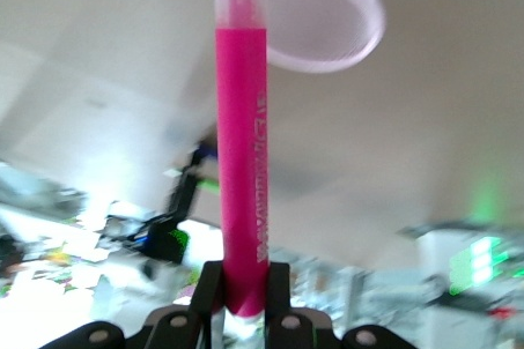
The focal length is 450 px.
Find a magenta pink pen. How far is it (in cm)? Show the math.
Pixel: (244, 114)
Opposite edges: (216, 115), (266, 114)
Size in pixels = √((266 − 216)² + (115 − 114)²) = 50 px
True size ≈ 1.5 cm
Depth = focal length × true size / size in pixels = 450 × 1.5 / 50 = 13.5 cm
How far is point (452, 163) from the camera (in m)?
0.597
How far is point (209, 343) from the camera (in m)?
0.128
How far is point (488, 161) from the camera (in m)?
0.571
